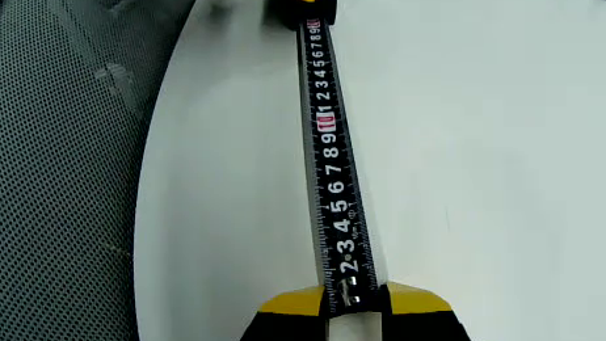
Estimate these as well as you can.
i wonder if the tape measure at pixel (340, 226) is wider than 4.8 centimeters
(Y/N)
N
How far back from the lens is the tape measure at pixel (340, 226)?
128 millimeters
